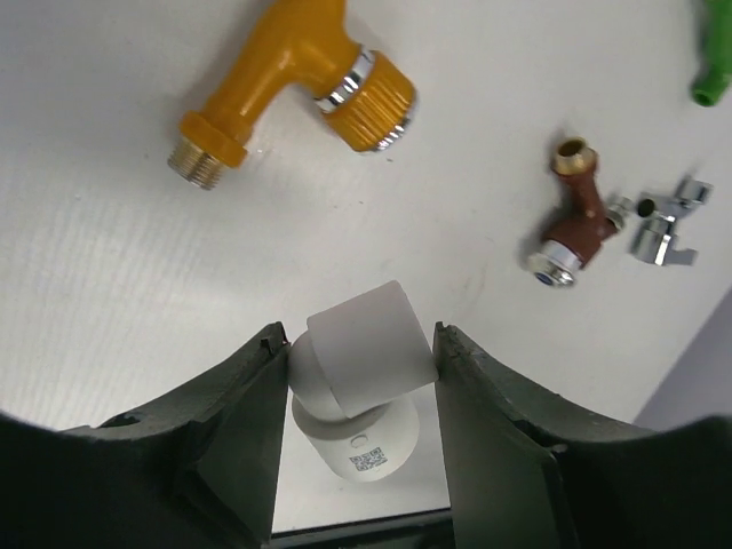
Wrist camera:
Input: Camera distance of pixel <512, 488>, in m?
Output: Estimated at 0.07 m.
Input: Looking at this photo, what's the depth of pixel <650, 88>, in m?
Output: 0.32 m.
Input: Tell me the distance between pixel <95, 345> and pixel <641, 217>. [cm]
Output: About 41 cm, straight-line.
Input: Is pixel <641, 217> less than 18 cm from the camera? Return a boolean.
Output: false
